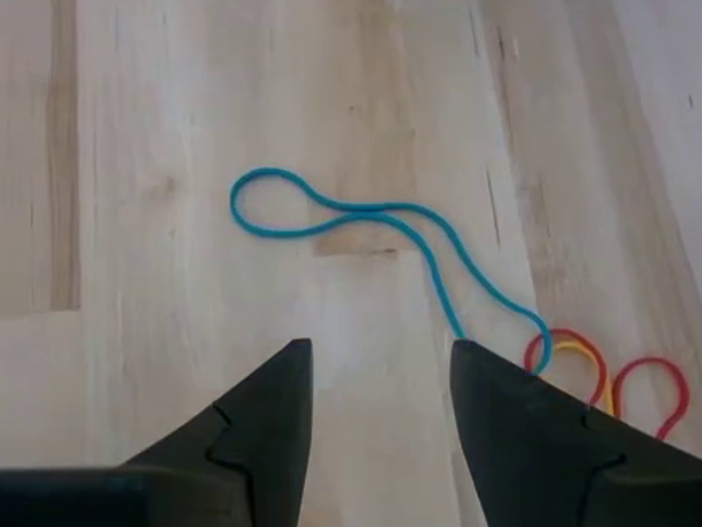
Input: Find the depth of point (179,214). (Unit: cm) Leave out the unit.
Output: 19.9
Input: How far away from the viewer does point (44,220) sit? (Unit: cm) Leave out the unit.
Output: 19.1
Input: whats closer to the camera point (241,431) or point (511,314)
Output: point (241,431)
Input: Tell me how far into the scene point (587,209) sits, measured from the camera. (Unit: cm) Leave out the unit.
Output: 22.8
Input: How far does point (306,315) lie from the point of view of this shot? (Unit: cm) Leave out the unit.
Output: 19.8
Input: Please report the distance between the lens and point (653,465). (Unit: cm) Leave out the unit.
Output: 5.9
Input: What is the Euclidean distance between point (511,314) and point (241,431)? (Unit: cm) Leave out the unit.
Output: 16.6
